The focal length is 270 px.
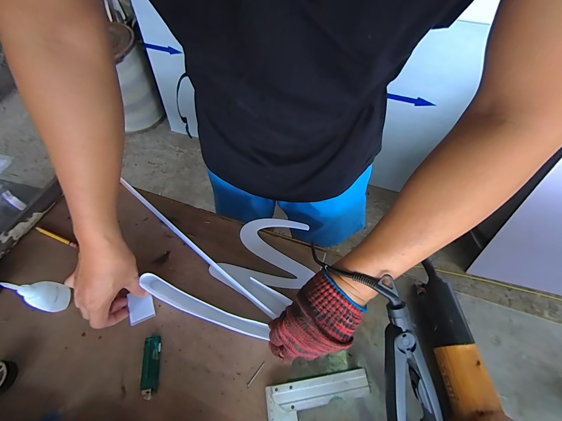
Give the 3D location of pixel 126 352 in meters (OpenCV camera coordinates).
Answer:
(-0.241, 0.222, 0.413)

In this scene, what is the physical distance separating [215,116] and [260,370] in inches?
15.54

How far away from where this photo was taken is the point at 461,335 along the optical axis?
0.38 metres

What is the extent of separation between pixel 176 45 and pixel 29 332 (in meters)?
1.30

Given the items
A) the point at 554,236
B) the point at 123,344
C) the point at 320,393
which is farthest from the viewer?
the point at 554,236

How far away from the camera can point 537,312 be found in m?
1.11

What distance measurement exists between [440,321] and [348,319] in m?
0.17

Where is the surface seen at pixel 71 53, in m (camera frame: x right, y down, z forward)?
(-0.214, -0.161, 0.271)

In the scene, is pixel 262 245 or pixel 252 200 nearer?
pixel 262 245

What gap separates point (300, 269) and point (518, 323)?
1.186ft

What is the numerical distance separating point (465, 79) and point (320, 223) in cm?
82.5

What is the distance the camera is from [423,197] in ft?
0.91

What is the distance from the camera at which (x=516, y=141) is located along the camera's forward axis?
0.21 metres

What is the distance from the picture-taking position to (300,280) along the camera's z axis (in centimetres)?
45.9

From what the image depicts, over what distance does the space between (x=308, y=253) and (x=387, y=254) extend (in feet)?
0.64

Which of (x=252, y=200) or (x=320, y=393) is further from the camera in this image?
(x=252, y=200)

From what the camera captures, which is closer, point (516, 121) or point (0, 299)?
point (516, 121)

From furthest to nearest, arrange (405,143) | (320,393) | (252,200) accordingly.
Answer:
1. (405,143)
2. (252,200)
3. (320,393)

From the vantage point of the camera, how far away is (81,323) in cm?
43.5

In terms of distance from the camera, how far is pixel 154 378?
38.8cm

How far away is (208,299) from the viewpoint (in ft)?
1.50

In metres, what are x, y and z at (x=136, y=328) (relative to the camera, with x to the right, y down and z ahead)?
(-0.234, 0.191, 0.430)

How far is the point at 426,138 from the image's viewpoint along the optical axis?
105.6cm
